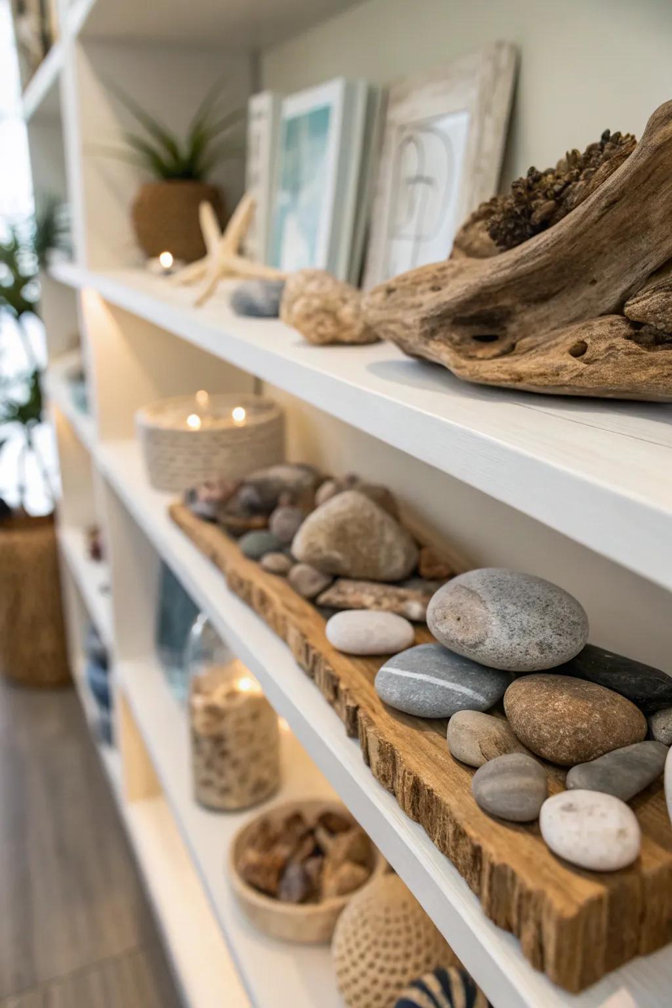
[request] Of the woven basket candle holder at x=209, y=438 and the small round stone at x=508, y=620, name the bigger one. Tell me briefly.
[reply] bigger is the woven basket candle holder
[request] What's the span of the glass candle holder at x=228, y=727 along its longest direction? Tell me briefly.
[reply] My estimate is 19.5 centimetres.
[request] In the real world, how wide is the wooden bowl? Tell me briefly.
[reply] Approximately 13.2 centimetres.
[request] Tell me the actual length of the brown rounded stone at x=570, y=718. Tell me briefly.
[reply] About 8.7 centimetres.
[request] camera to the small round stone at x=508, y=620 distance pls
Tell me briefly.
[reply] That's 74.0 centimetres.
